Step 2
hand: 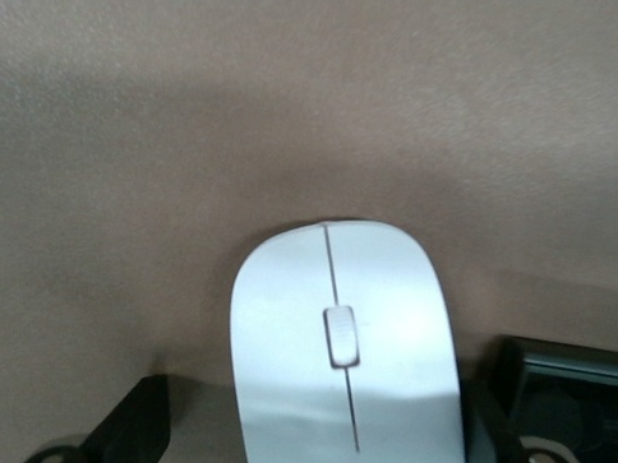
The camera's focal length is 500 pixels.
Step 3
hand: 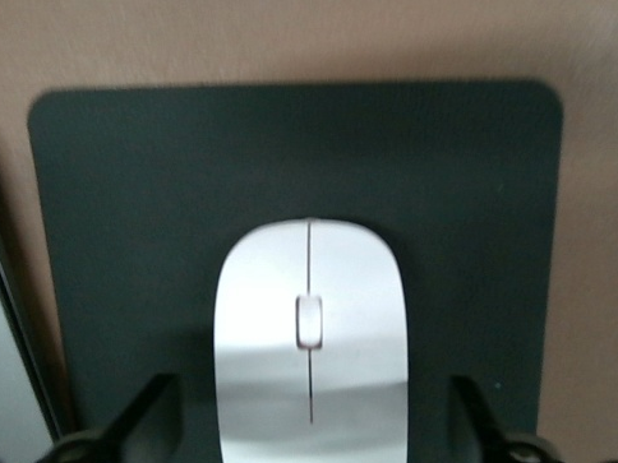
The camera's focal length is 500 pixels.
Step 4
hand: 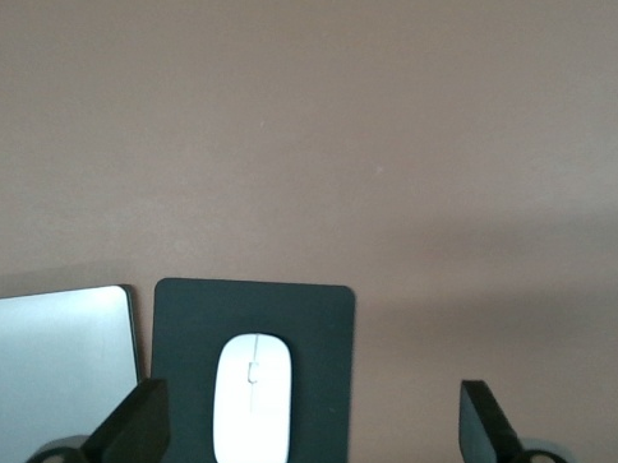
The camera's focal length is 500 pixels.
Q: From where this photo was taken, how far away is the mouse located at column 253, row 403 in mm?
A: Close to 393 millimeters.
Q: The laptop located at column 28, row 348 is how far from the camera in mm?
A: About 407 millimeters from the camera.
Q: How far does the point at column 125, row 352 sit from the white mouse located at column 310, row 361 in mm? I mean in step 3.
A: Best guess: 66 millimeters.
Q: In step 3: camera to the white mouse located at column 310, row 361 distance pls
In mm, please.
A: I'd estimate 152 millimeters.
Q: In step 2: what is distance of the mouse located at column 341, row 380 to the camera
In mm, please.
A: The camera is 123 millimeters from the mouse located at column 341, row 380.
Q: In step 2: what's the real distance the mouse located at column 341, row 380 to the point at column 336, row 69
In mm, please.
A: The distance is about 80 millimeters.
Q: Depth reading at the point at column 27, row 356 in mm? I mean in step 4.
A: I'd estimate 407 millimeters.
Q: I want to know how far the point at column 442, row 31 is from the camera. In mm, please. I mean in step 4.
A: Roughly 397 millimeters.
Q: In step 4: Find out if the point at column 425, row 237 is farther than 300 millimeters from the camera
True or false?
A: True.
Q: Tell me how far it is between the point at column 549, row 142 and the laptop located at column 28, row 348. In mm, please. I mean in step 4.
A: Looks like 451 millimeters.
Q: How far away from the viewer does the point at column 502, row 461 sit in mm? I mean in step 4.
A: It's roughly 112 millimeters from the lens.
